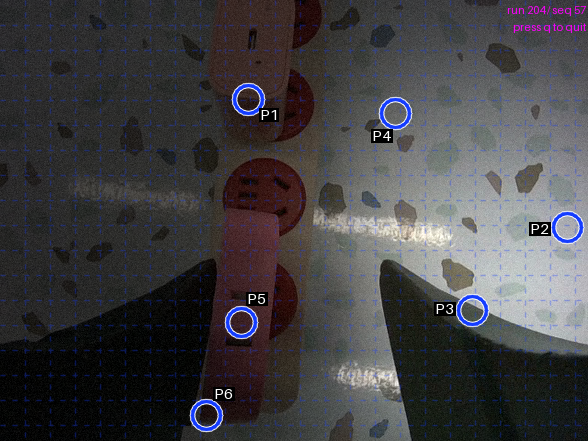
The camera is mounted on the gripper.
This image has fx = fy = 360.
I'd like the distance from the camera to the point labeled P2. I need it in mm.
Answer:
About 198 millimetres
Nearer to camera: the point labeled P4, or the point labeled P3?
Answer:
The point labeled P3
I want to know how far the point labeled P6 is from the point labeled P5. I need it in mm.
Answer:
About 29 millimetres
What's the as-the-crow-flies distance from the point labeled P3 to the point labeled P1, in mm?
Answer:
About 93 millimetres
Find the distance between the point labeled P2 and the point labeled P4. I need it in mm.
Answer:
About 114 millimetres
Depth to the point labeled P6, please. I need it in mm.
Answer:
About 106 millimetres
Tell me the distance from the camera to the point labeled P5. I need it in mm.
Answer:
About 108 millimetres
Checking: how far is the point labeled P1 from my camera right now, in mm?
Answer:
About 120 millimetres
